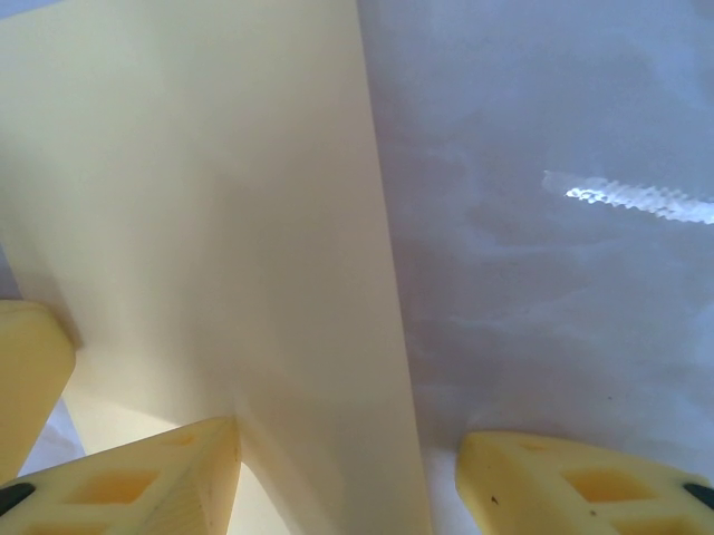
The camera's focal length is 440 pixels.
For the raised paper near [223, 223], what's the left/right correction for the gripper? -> 2.4 centimeters left
